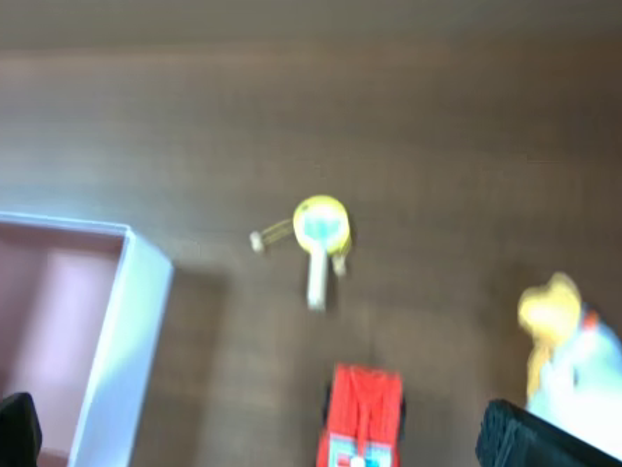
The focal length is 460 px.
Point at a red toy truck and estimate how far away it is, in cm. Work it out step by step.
Position in the image: (357, 466)
Edge pixels: (322, 431), (397, 439)
Size in pixels = √((397 - 322)² + (439 - 431)²) = 75 px
True size ≈ 5.0 cm
Distance from the camera = focal length × true size / size in pixels = 460 × 5.0 / 75 = 30.7 cm
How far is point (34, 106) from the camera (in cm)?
54.0
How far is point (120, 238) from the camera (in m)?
0.377
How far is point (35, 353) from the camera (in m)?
0.437
